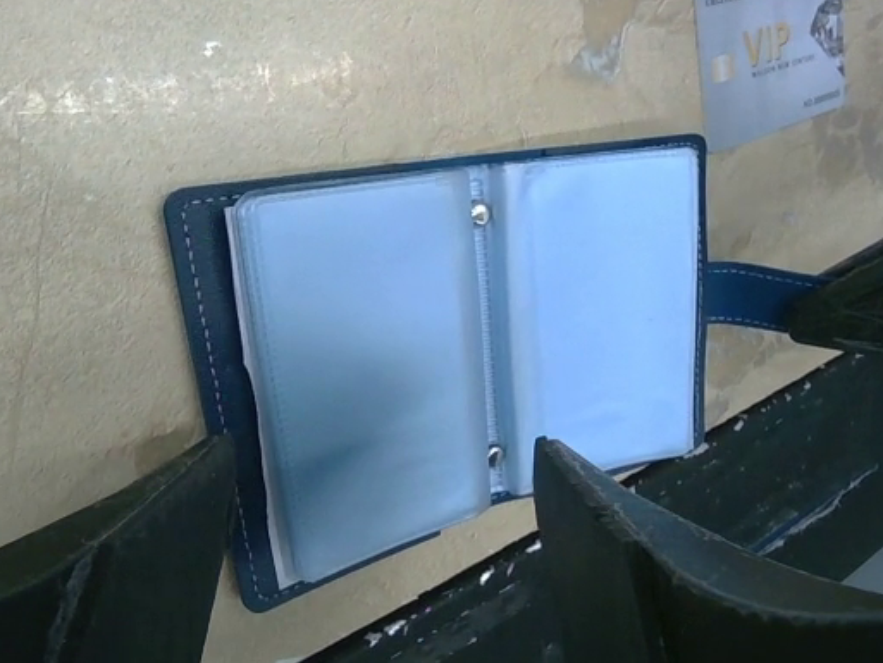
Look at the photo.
The side-to-side move that centers the gripper on the silvery VIP card at 770,26 is 5.3 in right.
Only counting the approach direction, the silvery VIP card at 770,26 is forward of the fingertip plane by 6.2 in.
